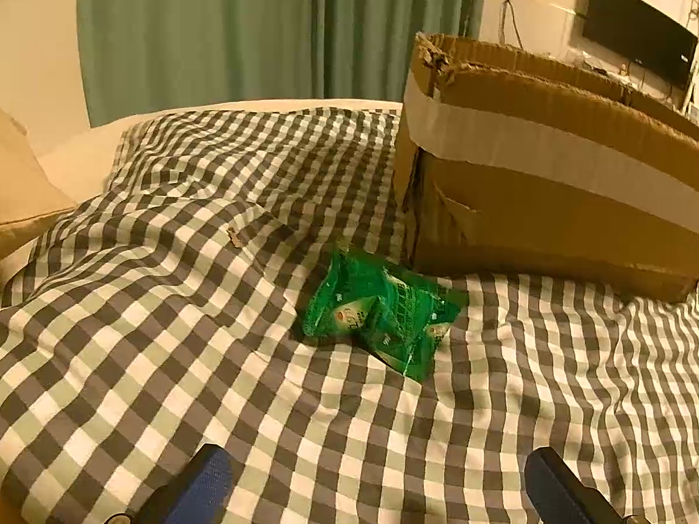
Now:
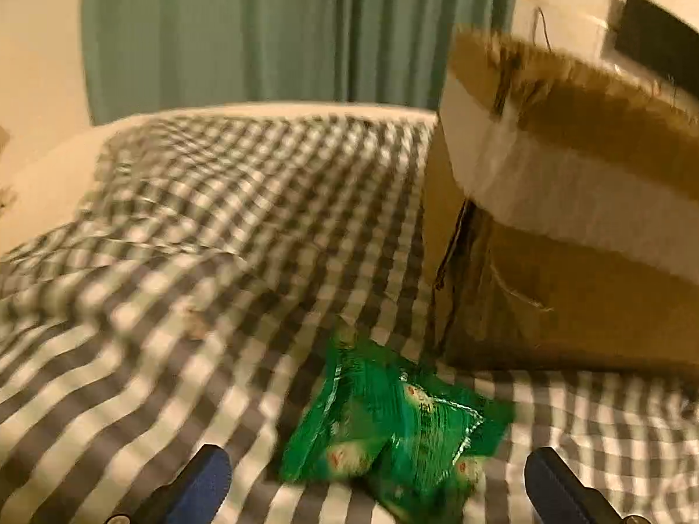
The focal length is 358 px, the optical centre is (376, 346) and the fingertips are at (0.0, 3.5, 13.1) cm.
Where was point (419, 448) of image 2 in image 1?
[398, 309]
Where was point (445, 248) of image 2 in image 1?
[407, 182]
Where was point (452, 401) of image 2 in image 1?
[421, 288]
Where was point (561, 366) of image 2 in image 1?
[504, 271]
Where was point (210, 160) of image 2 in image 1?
[220, 143]
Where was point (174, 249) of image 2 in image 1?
[210, 199]
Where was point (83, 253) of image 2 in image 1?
[134, 204]
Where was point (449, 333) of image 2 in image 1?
[416, 248]
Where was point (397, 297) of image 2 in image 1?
[378, 233]
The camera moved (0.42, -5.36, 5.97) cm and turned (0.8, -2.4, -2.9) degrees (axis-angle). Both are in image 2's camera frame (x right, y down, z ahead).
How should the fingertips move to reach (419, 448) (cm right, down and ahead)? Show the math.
Match in image 1: (398, 309)
Lens distortion: small
With the camera's turn undone = (398, 309) rotated by (-0.8, 2.4, 2.9) degrees = (415, 315)
Disparity in y = 315 - 448 = -133 px
Pixels from centre = 315 - 346 = -31 px
Depth = (focal length * move down - pixels from centre * move ahead) / disparity = (358 * (-5.36) - (-31) * 5.97) / (-133) = (-1918.88 - (-185.07)) / (-133) = -1733.81 / (-133) = 13.0 cm
Right of the camera: about 1.6 cm
Down from the camera: about 3.9 cm
Offset = (right, down, depth) - fingertips = (1.6, 3.9, 13.0) - (0.0, 3.5, 13.1) = (1.6, 0.4, -0.1) cm
Between the fingers? yes
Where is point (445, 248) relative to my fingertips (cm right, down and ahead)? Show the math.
Match in image 1: (407, 182)
Lens distortion: too large to triangulate
Depth: about 14.3 cm
Right of the camera: about 2.8 cm
Down from the camera: about -4.1 cm
Offset = (right, down, depth) - fingertips = (2.8, -4.1, 14.3) - (0.0, 3.5, 13.1) = (2.8, -7.6, 1.2) cm
Between the fingers? no
